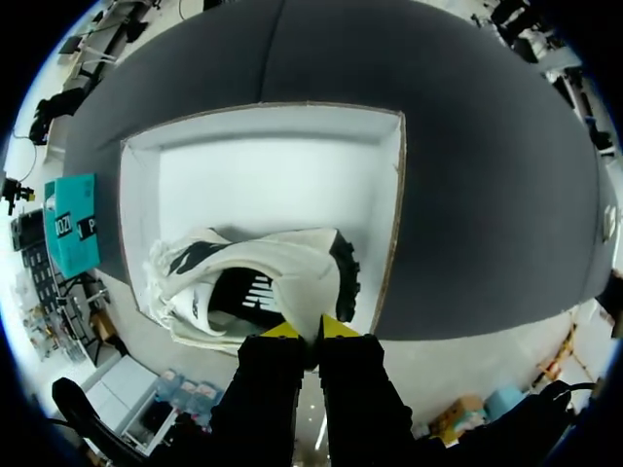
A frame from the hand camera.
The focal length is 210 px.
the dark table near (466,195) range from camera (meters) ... 0.241
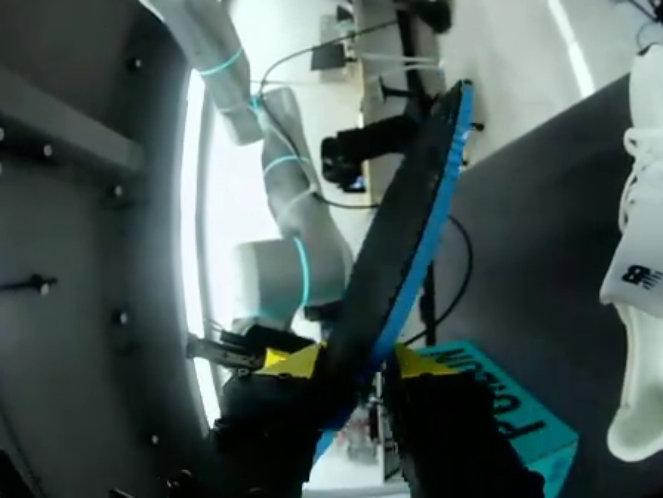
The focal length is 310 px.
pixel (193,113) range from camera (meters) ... 2.783
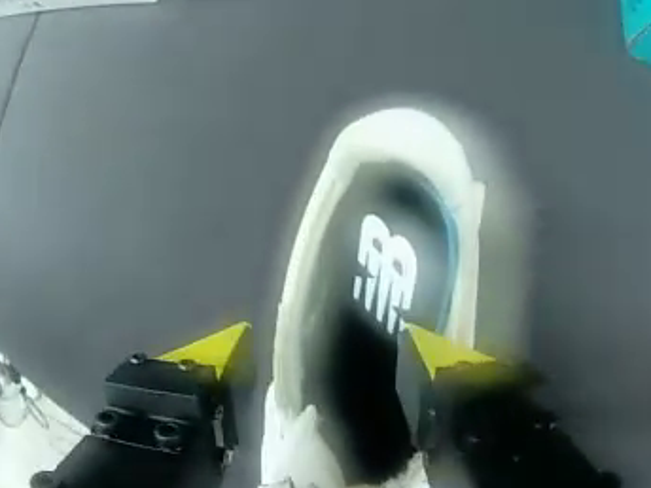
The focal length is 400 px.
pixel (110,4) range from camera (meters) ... 0.283
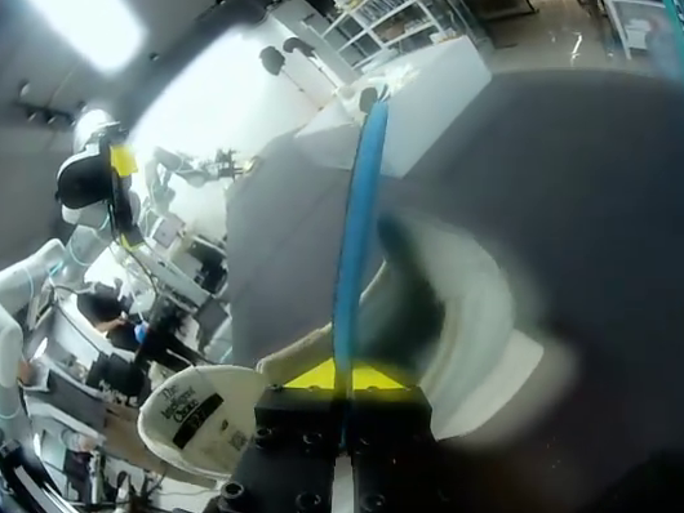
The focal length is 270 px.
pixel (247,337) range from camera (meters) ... 0.413
